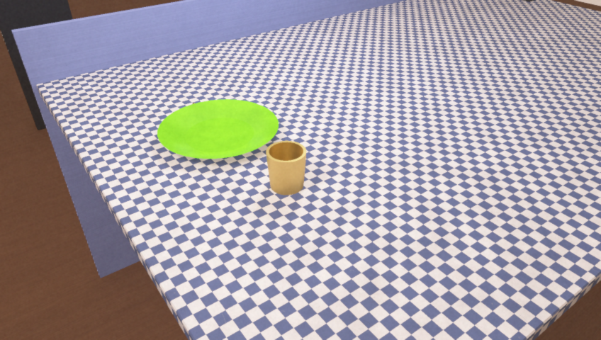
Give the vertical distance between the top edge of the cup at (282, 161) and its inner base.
7 centimetres
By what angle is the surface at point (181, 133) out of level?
18 degrees
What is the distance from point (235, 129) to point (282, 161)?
26 centimetres
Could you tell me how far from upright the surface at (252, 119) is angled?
71 degrees
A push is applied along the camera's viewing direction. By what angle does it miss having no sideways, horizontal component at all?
55 degrees
